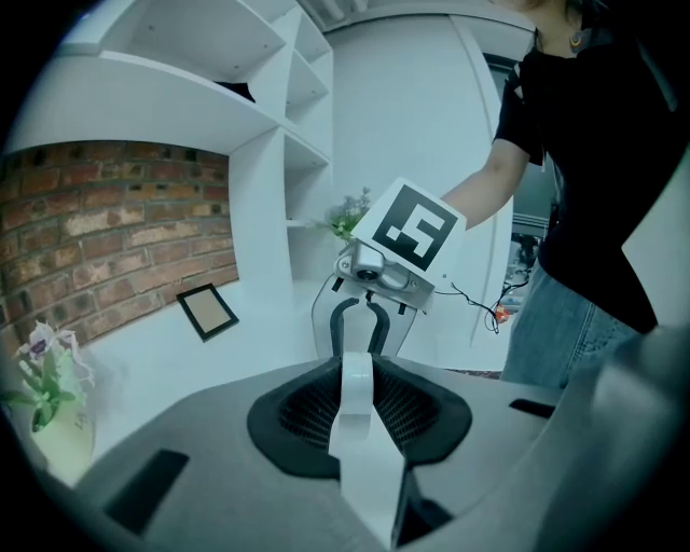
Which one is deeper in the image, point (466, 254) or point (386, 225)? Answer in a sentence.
Point (466, 254) is further.

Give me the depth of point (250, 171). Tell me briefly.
Estimated at 36.0 cm.

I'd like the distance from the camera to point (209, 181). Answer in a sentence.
That's 39.0 cm.

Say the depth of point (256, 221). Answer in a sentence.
It's about 39.7 cm away.

